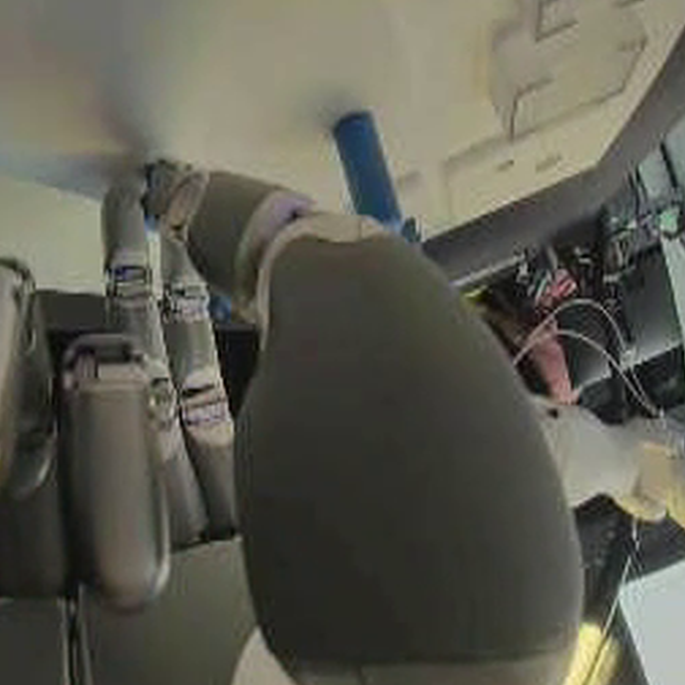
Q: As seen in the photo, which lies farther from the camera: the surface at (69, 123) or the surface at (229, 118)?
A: the surface at (229, 118)
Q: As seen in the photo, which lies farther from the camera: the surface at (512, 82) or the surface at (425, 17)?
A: the surface at (512, 82)
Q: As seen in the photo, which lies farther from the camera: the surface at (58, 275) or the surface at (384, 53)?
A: the surface at (58, 275)
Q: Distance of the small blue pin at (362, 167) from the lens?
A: roughly 12.3 cm
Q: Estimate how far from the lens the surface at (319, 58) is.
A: roughly 10.5 cm
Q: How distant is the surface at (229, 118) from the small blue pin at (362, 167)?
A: roughly 4.9 cm
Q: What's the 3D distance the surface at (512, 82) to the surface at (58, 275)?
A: roughly 24.0 cm
